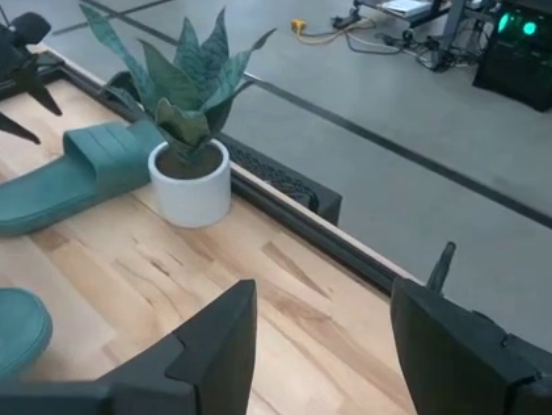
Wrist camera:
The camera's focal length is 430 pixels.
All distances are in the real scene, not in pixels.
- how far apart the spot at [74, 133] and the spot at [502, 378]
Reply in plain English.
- The 3D distance between the spot at [74, 133] and the spot at [502, 378] comes to 2.0 ft.
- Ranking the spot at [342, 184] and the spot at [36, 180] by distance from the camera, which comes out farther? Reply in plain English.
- Of the spot at [342, 184] and the spot at [36, 180], the one farther from the camera is the spot at [342, 184].
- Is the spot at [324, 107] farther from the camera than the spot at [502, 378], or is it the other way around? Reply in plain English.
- Of the spot at [324, 107] and the spot at [502, 378], the camera is farther from the spot at [324, 107].
